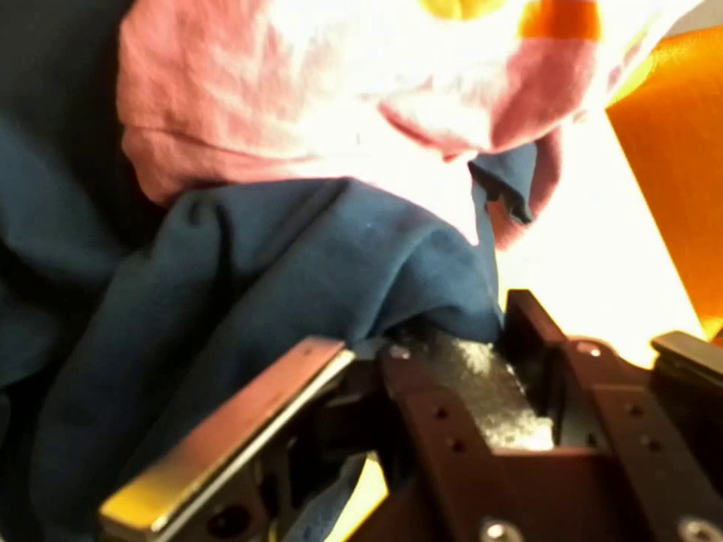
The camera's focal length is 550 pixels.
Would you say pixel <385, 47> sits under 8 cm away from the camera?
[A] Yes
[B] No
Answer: B
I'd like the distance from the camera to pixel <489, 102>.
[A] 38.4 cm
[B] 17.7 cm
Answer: B
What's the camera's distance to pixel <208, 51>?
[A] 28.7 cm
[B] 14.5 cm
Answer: B
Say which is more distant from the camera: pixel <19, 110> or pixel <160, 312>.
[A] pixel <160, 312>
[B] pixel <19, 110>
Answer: B
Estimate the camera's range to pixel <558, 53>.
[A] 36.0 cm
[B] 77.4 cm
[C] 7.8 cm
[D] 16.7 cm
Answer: D
